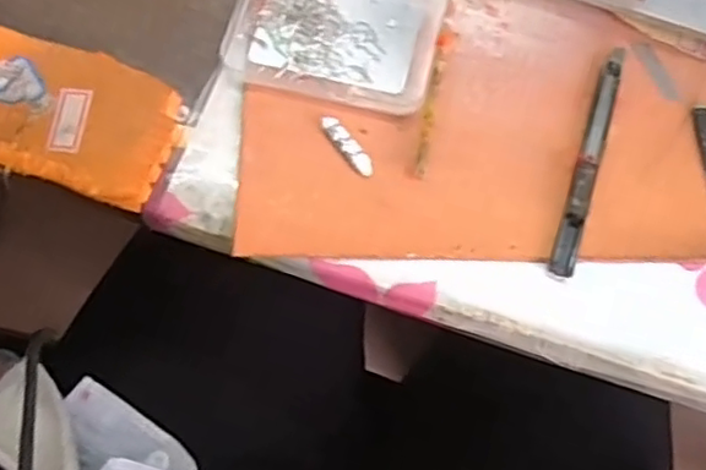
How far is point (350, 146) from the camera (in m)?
0.363
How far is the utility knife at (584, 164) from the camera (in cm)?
37.2
